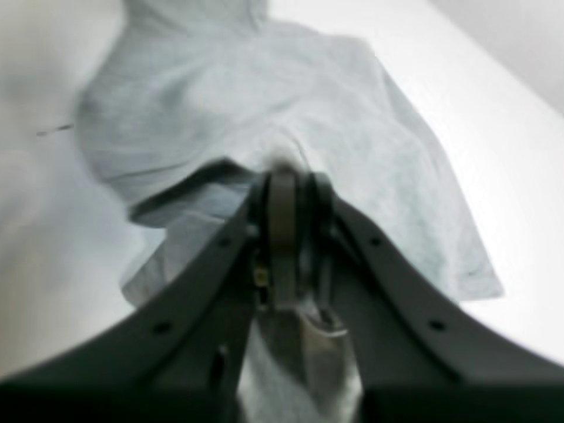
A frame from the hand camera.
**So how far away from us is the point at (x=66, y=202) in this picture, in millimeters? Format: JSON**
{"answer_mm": 251}

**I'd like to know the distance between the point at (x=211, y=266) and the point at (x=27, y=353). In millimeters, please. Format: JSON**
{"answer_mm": 215}

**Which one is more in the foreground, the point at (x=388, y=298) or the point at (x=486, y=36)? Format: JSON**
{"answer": "point at (x=388, y=298)"}

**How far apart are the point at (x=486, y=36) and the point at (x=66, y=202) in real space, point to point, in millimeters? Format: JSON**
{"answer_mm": 634}

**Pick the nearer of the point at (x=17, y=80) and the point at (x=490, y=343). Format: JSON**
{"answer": "point at (x=490, y=343)"}

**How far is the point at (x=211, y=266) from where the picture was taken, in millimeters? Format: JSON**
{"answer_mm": 78}

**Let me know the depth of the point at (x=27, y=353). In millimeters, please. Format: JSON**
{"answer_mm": 215}

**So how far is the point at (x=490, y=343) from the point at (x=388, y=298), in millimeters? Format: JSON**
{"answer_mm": 19}

